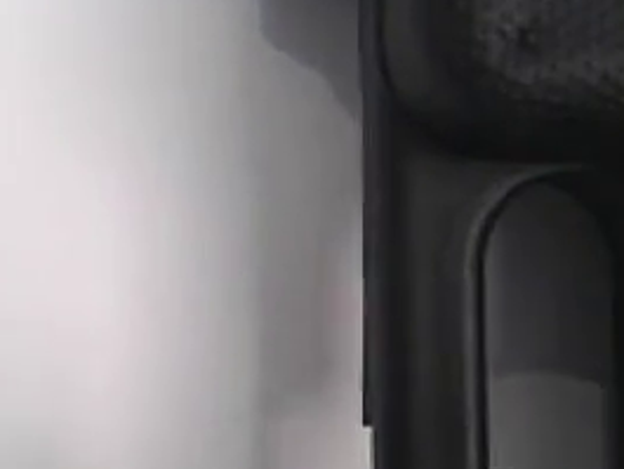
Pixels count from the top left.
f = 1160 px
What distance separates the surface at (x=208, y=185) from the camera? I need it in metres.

0.175 m.

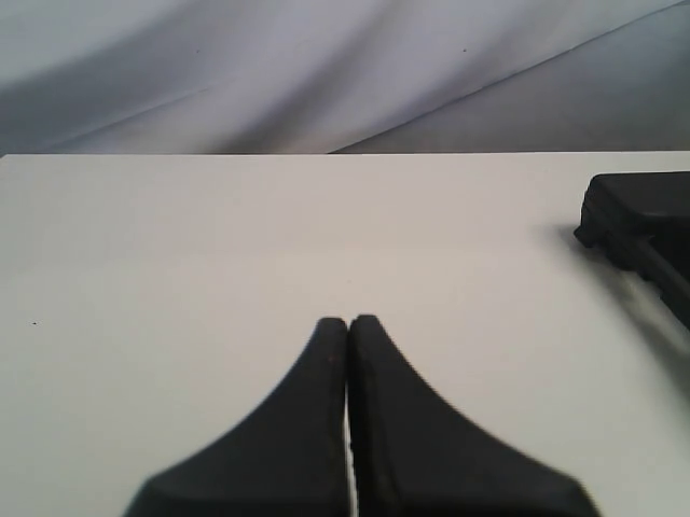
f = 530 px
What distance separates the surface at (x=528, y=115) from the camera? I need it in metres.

0.918 m.

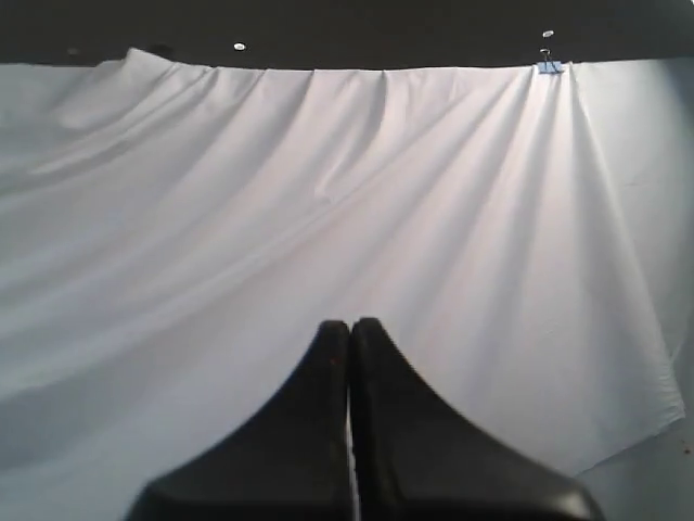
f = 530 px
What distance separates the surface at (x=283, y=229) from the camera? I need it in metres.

0.944 m.

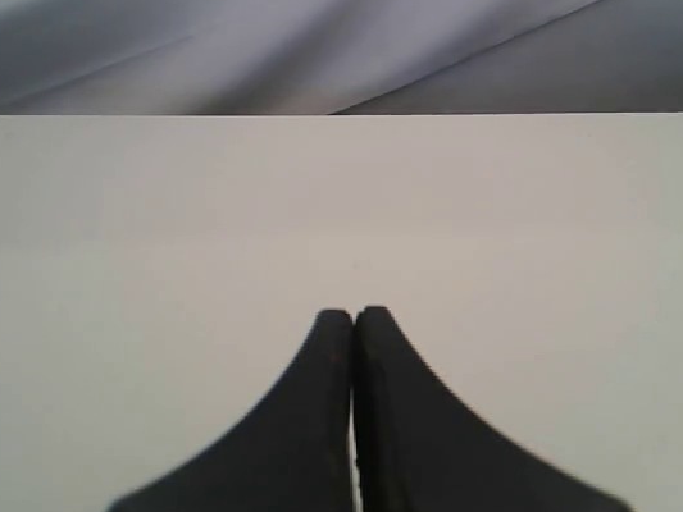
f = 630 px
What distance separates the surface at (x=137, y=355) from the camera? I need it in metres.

0.390 m.

